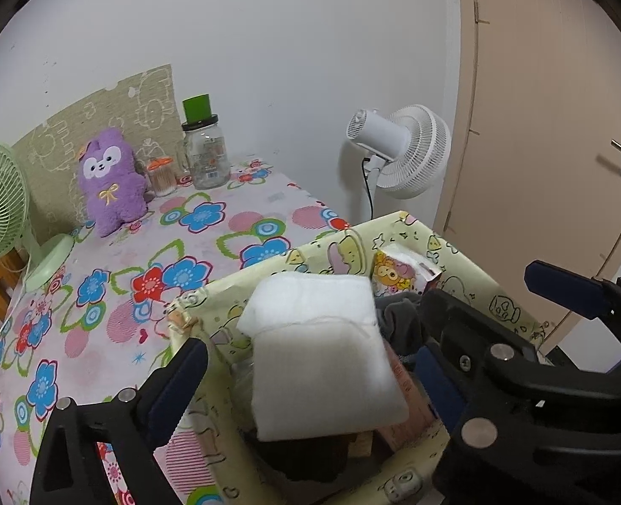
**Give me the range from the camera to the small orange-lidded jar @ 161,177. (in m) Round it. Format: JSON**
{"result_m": 0.47}

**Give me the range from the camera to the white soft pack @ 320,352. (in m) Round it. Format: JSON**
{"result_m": 0.12}

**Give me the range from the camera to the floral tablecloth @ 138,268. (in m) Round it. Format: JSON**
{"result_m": 0.32}

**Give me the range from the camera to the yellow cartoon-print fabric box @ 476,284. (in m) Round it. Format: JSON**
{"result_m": 0.15}

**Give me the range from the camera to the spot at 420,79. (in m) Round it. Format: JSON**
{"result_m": 0.75}

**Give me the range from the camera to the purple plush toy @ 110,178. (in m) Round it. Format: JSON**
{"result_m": 0.37}

